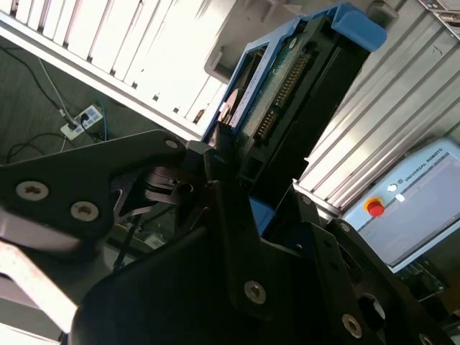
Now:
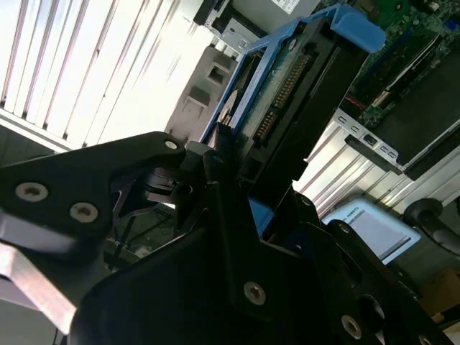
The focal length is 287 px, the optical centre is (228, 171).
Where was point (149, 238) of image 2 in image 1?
[159, 225]
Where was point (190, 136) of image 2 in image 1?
hidden
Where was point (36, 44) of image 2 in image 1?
out of view
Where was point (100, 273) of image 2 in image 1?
on the gripper
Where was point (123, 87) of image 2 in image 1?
out of view
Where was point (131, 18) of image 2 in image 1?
out of view
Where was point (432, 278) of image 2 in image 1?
[458, 268]
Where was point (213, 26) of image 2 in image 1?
out of view
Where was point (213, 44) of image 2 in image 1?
out of view
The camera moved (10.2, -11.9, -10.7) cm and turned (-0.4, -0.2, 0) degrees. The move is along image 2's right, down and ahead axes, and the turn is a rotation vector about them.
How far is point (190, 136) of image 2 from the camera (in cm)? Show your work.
In image 1: hidden, so can't triangulate
Estimated depth: about 55.2 cm
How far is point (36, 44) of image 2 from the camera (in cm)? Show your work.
In image 1: out of view, so can't triangulate
Estimated depth: about 47.7 cm
